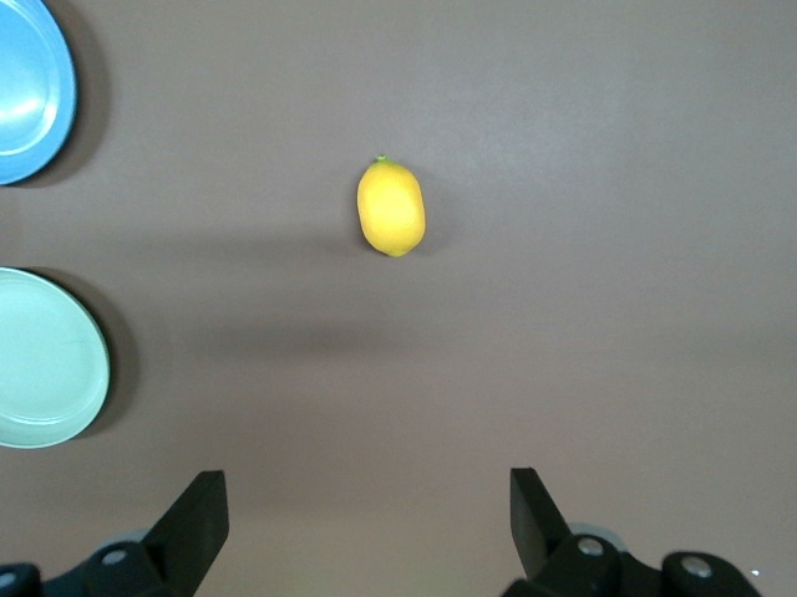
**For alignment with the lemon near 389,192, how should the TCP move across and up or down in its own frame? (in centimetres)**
0.3 centimetres right, then 12.4 centimetres up

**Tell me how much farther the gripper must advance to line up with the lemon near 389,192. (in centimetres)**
approx. 27.5 centimetres

